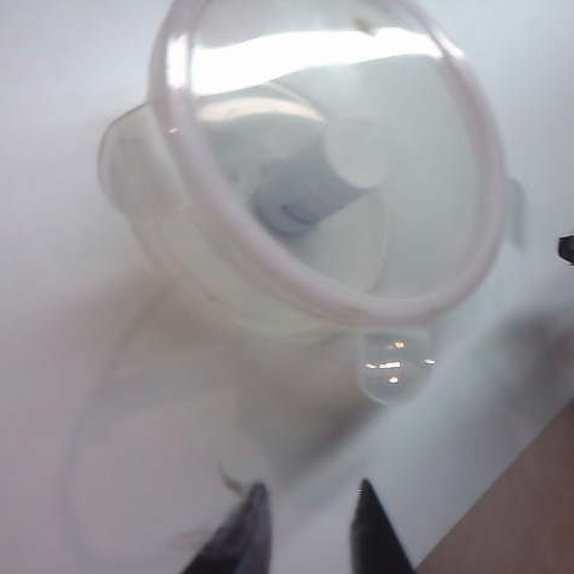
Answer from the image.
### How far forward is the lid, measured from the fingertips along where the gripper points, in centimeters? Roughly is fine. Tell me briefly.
Roughly 16 cm.

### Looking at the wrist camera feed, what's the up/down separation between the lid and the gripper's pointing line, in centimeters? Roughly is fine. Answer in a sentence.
You need 3 cm up.

